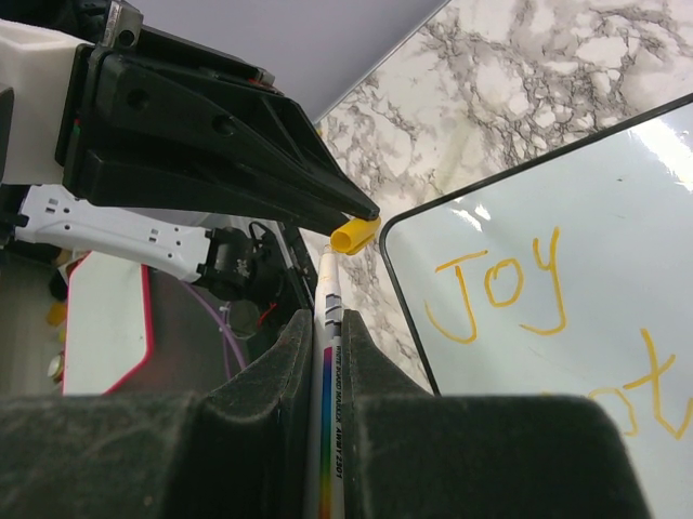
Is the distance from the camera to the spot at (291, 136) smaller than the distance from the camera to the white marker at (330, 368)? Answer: no
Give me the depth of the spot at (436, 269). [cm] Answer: I'd say 34.6 cm.
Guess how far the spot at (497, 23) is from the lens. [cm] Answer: 59.2 cm or so.
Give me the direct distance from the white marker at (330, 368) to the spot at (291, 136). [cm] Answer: I'd say 14.7 cm.
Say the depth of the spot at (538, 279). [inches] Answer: 12.4 in from the camera.
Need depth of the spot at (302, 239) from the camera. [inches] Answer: About 26.5 in.
